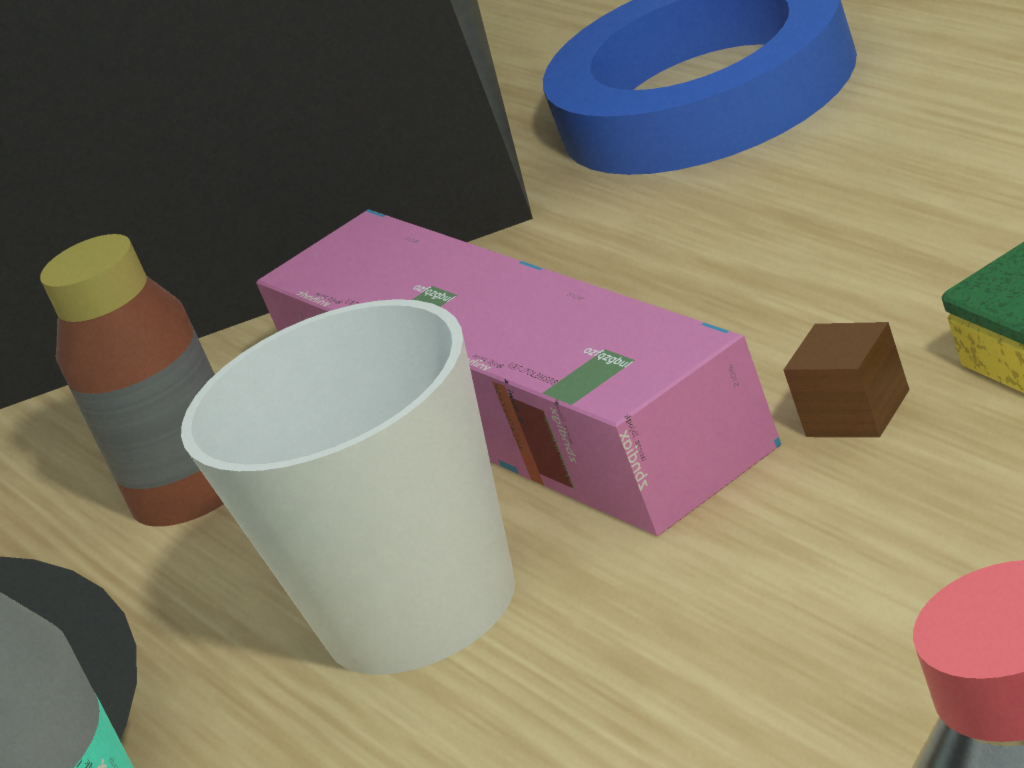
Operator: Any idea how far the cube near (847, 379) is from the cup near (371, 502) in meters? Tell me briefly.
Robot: My estimate is 0.144 m.
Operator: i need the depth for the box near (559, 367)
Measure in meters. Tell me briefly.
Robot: Looks like 0.782 m.
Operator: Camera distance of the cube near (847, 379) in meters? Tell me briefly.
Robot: Around 0.761 m.
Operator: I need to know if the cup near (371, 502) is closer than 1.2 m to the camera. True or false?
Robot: True
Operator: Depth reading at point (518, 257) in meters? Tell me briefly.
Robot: I'd estimate 0.942 m.
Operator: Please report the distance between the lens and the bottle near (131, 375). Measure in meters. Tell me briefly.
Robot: Estimated at 0.836 m.
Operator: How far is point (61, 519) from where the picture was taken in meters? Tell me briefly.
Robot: Looks like 0.892 m.
